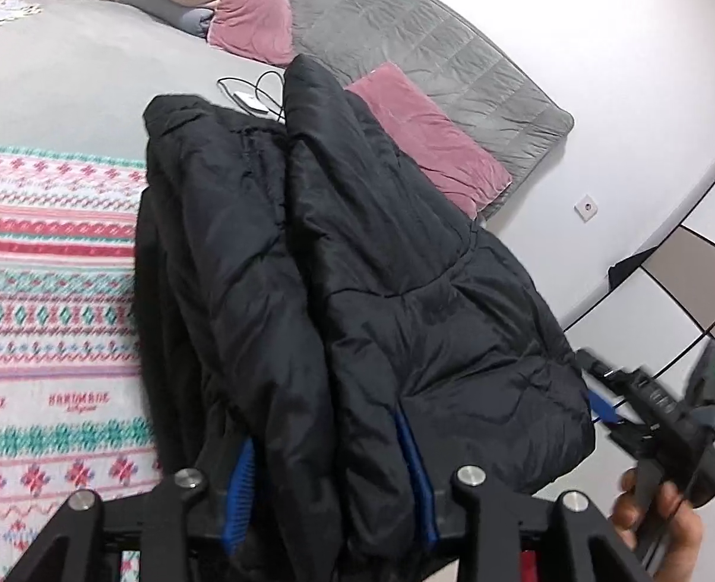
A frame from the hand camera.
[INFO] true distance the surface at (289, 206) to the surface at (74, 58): 731 mm
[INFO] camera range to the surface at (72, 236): 237 mm
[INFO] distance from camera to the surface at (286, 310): 108 mm
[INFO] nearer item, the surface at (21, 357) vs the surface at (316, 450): The surface at (316, 450)
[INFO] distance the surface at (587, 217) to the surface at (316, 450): 1811 mm
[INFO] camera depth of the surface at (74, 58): 438 mm
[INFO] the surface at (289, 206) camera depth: 132 mm
